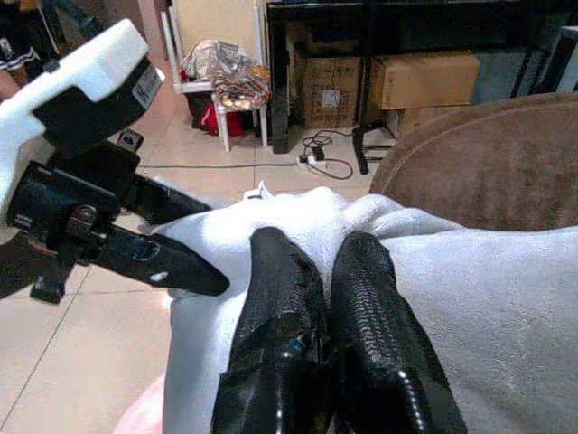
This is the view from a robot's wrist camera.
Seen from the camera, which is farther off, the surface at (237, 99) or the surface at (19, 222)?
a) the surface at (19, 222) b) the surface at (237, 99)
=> b
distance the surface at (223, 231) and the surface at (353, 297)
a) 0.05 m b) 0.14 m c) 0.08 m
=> c
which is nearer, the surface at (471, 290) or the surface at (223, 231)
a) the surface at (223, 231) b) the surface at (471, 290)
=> b
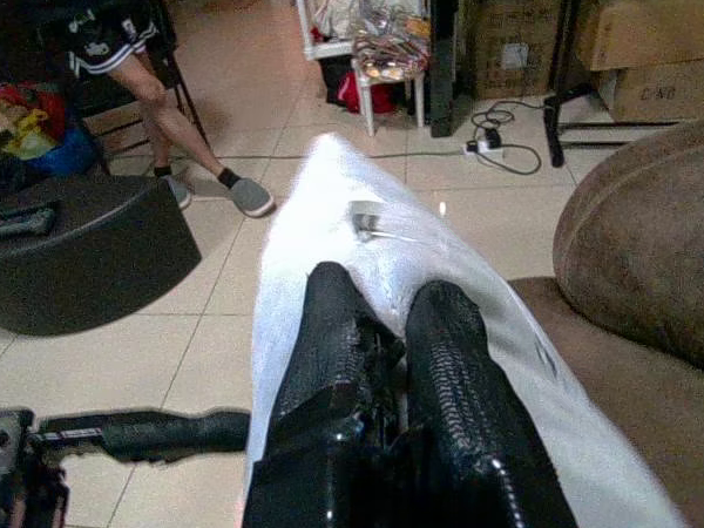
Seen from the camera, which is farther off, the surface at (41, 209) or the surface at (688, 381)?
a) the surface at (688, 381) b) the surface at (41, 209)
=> b
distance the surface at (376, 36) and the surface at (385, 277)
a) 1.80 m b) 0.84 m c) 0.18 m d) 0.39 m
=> a
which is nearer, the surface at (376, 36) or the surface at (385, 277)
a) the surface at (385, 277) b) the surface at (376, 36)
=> a
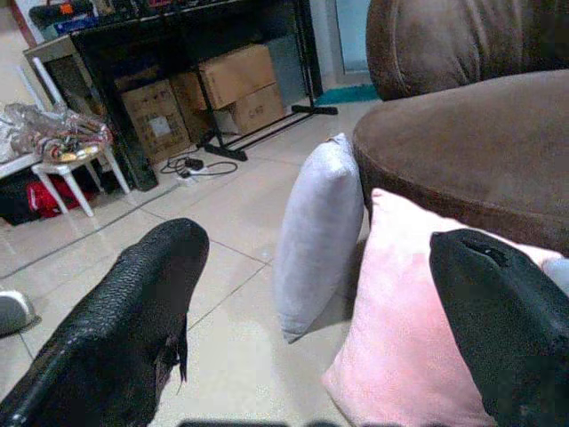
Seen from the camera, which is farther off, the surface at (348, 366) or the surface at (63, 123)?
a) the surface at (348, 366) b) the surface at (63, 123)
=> b
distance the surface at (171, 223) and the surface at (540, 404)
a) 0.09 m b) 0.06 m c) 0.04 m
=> a
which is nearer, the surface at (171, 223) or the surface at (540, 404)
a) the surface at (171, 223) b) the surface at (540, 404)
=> b
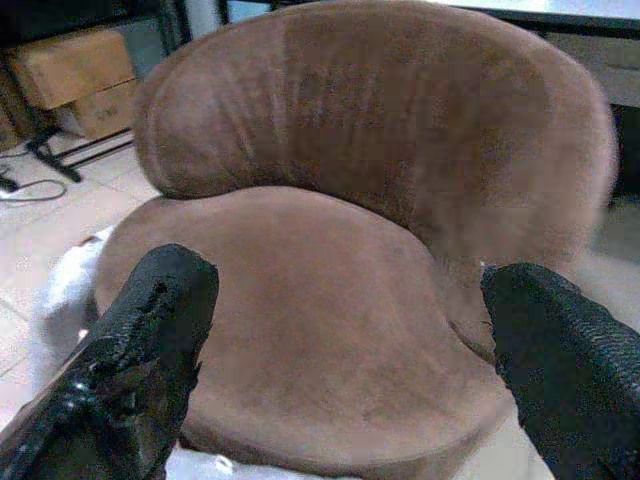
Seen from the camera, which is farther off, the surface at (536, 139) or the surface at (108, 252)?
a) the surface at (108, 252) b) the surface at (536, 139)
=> a
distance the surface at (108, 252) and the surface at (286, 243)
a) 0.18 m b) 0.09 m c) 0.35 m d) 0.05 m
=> c
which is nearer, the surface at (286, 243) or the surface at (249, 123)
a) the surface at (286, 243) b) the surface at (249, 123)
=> a
